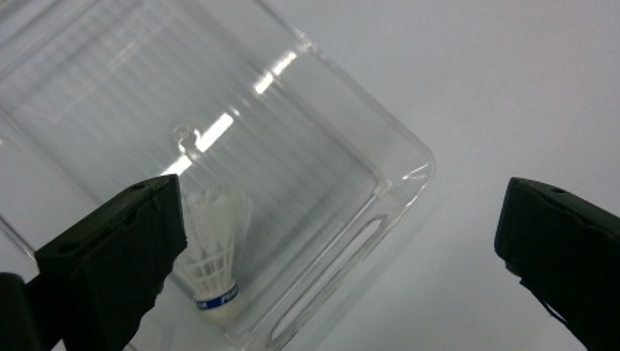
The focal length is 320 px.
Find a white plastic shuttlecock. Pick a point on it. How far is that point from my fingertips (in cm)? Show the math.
Where the fingertips would meet: pixel (337, 196), depth ≈ 11.4 cm
White plastic shuttlecock: pixel (215, 208), depth ≈ 21.4 cm
Ahead = object depth - fingertip depth = 21.4 - 11.4 = 10.0 cm
Right of the fingertips ≈ -7.3 cm
Down from the fingertips ≈ 1.5 cm
Distance = √(ahead² + right² + down²) = √(10.0² + (-7.3)² + 1.5²) = 12.5 cm
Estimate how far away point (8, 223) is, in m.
0.21
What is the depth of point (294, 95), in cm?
23.2
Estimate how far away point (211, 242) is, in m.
0.21
